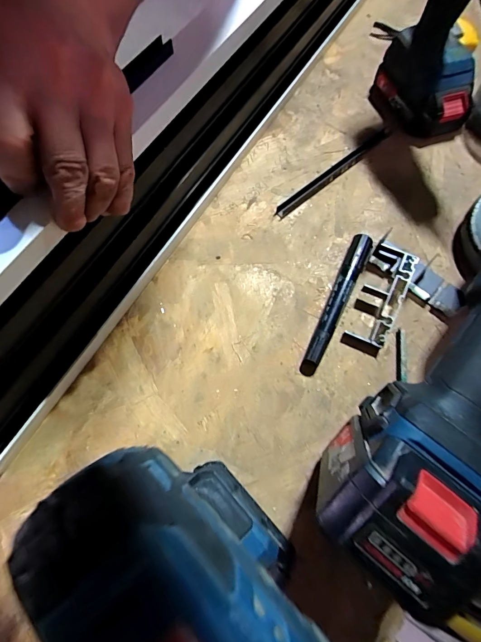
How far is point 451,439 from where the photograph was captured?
0.19 m

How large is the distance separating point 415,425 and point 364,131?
0.38m

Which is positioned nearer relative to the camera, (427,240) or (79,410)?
(79,410)

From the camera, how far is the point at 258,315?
335mm

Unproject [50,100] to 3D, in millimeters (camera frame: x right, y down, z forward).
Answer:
(-89, -103, 170)

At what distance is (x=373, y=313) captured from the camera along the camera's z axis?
13.20 inches

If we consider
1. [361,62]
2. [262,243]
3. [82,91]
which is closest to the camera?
[82,91]

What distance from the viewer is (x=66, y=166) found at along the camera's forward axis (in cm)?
18.5

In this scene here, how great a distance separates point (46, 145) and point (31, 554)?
0.18 m

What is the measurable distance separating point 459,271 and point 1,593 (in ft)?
1.53

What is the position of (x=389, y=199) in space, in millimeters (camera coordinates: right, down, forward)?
(163, -132, 396)

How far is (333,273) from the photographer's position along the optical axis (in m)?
0.36

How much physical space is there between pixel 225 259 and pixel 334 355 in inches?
5.57

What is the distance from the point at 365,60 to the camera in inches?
19.70

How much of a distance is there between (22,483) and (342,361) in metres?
0.28

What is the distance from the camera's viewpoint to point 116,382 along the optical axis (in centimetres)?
30.9

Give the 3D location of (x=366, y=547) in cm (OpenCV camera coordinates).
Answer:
(5.9, 10.7, 17.1)

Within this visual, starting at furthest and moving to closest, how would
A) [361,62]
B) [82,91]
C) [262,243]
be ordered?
[361,62], [262,243], [82,91]

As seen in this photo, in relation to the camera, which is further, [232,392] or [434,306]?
[434,306]

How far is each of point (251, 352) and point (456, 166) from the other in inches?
13.06

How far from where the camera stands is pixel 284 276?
1.159ft

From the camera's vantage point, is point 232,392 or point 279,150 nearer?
point 232,392

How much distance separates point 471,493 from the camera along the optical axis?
17.5 cm
